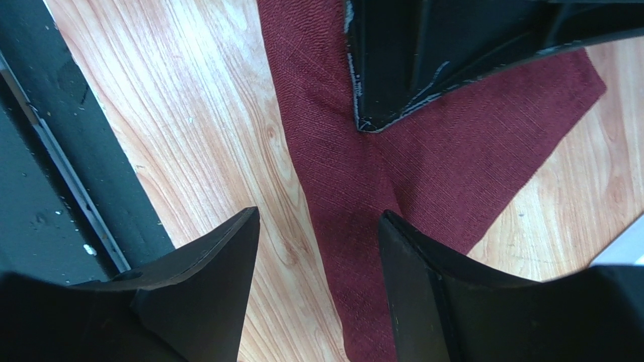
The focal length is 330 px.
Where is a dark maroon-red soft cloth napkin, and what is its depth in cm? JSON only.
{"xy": [441, 170], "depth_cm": 18.5}
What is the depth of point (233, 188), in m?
0.18
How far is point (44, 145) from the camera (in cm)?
16.9
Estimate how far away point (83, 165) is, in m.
0.18
